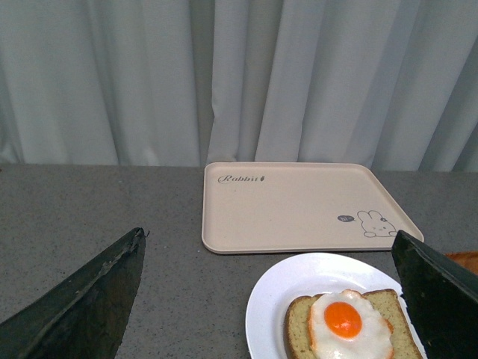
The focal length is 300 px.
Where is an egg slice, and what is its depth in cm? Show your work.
Location: (351, 329)
Endpoints: (308, 324), (390, 324)
Span in the image = 390 − 308 = 82 px
True span ≈ 8.5 cm
Distance = focal length × true span ÷ span in the image = 300 × 8.5 ÷ 82 = 31.1 cm
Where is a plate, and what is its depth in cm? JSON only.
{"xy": [276, 306], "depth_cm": 36.8}
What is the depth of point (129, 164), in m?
0.677
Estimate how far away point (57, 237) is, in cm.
47.0
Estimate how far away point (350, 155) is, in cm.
70.0
